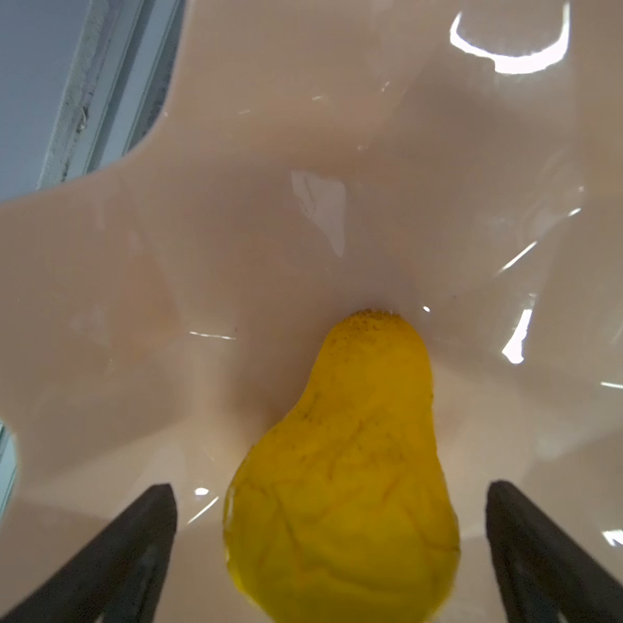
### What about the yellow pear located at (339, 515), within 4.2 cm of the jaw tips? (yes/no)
Yes.

